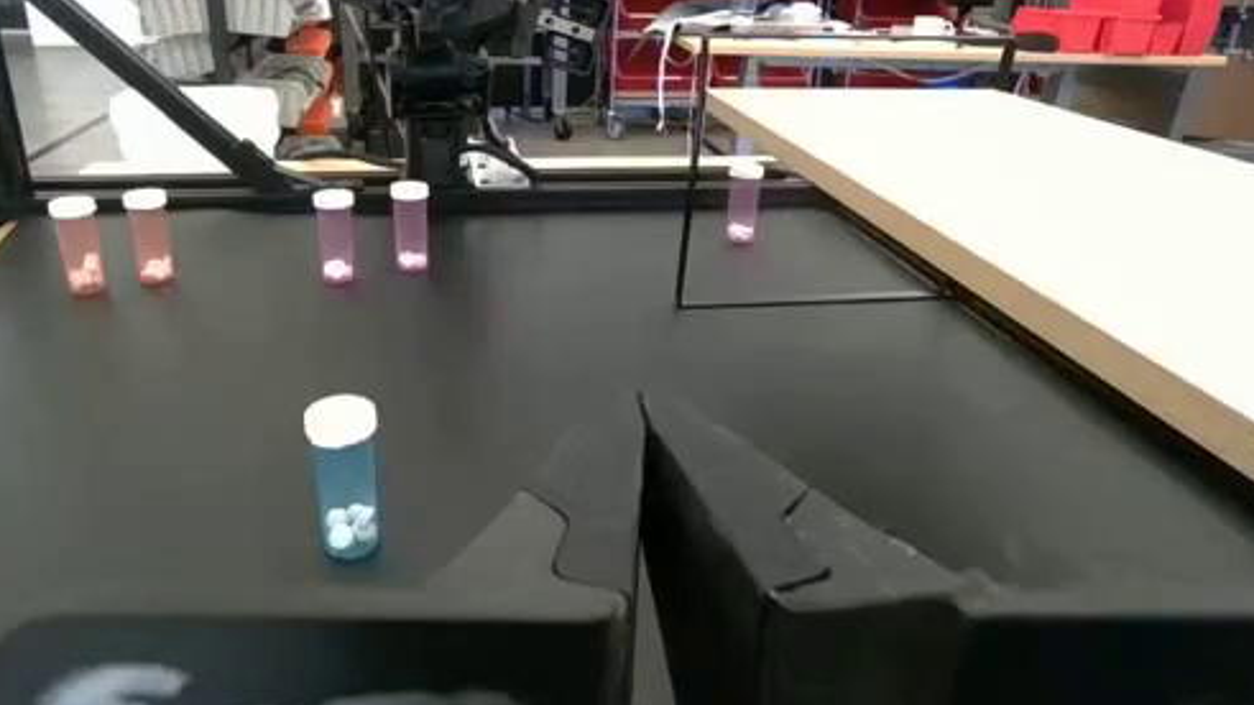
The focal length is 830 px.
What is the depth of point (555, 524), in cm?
6.7
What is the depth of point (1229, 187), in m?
0.33
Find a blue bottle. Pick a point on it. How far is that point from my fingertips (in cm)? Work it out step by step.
Where the fingertips would meet: pixel (633, 416), depth ~ 10.9 cm
Blue bottle: pixel (340, 478), depth ~ 31.3 cm
Forward = object depth - fingertip depth = 31.3 - 10.9 = 20.4 cm
Right of the fingertips ~ -9.1 cm
Down from the fingertips ~ 5.9 cm
Total distance = sqrt(forward**2 + right**2 + down**2) = sqrt(20.4**2 + (-9.1)**2 + 5.9**2) = 23.1 cm
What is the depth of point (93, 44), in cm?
63.8
